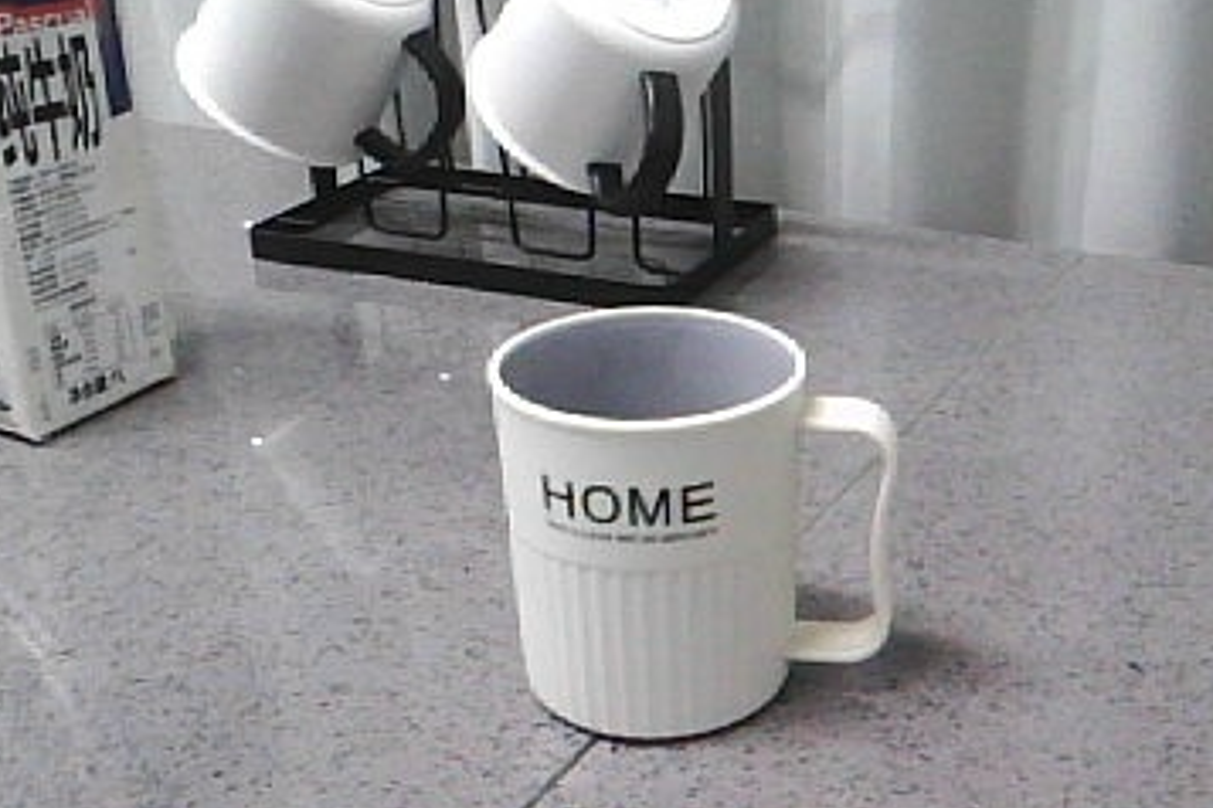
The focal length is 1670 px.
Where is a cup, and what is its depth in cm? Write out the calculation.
Location: (647, 626)
Edge pixels: (679, 311), (731, 722)
Span in the image = √((731 − 679)² + (722 − 311)²) = 414 px
Real span ≈ 11.4 cm
Depth = focal length × real span / span in the image = 1670 × 11.4 / 414 = 46.0 cm
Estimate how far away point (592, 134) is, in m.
0.689
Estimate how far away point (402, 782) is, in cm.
43.8
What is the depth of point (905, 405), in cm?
65.2
